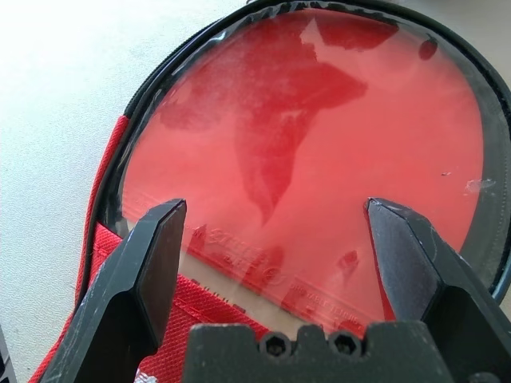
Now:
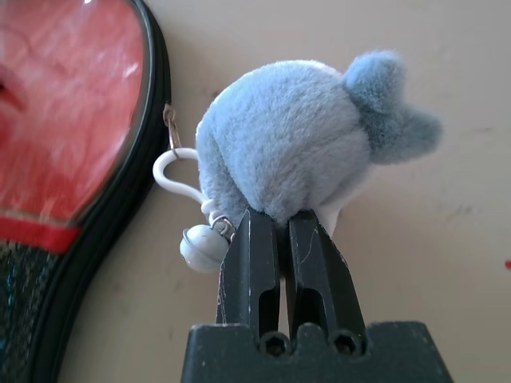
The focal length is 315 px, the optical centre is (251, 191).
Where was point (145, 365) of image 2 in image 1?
out of view
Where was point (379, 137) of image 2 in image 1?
out of view
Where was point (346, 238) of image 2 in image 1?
out of view
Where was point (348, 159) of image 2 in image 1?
out of view
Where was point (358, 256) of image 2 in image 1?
out of view
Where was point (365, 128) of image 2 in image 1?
out of view
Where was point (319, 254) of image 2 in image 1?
on the gripper
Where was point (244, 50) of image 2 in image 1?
out of view
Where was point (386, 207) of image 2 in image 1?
out of view
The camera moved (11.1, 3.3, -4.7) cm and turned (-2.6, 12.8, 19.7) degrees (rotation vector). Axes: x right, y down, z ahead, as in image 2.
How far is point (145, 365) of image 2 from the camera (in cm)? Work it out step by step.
Match in image 1: out of view, so can't triangulate
Estimated depth: about 15.2 cm
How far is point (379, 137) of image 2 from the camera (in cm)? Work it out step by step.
Match in image 1: out of view, so can't triangulate
Estimated depth: about 9.7 cm
